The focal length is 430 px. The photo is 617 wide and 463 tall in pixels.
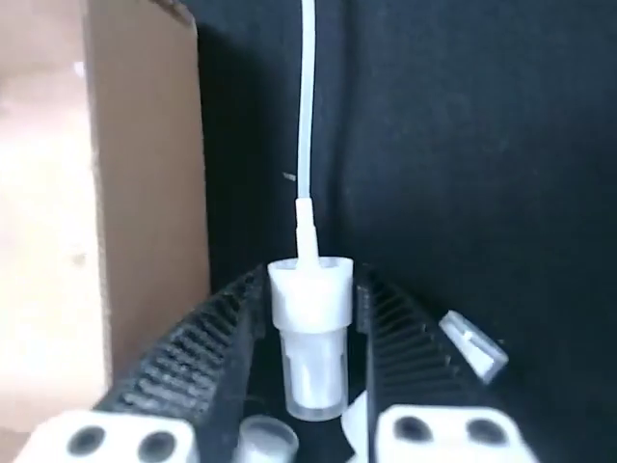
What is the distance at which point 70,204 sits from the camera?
175 millimetres

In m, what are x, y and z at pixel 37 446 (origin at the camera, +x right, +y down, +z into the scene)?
(-0.047, 0.036, 0.073)

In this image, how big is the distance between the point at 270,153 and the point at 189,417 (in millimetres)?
89

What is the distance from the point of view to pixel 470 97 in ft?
0.427

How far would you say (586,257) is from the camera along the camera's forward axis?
0.406 feet

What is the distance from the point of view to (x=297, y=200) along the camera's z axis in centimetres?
13.2

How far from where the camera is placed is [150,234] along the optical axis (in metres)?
0.122

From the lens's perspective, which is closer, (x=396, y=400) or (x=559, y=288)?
(x=396, y=400)

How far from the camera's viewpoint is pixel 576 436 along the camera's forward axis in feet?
0.419

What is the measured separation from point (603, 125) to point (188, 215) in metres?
0.126

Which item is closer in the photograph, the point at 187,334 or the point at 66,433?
the point at 66,433

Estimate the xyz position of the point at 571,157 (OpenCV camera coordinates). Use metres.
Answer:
(0.072, -0.021, 0.122)

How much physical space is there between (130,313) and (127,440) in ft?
0.149

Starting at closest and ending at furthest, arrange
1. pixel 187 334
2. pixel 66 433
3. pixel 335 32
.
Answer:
pixel 66 433, pixel 187 334, pixel 335 32

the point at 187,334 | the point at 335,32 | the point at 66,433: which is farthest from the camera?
the point at 335,32

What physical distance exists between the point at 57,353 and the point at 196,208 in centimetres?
9.5

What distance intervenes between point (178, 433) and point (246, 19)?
128 millimetres

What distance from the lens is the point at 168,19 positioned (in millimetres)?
130

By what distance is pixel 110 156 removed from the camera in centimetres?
10.4

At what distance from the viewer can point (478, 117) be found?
5.10 inches

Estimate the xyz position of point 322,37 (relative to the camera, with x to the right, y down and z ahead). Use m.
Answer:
(0.002, -0.062, 0.140)

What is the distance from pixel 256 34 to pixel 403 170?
0.221 ft

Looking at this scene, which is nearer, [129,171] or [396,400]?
[396,400]
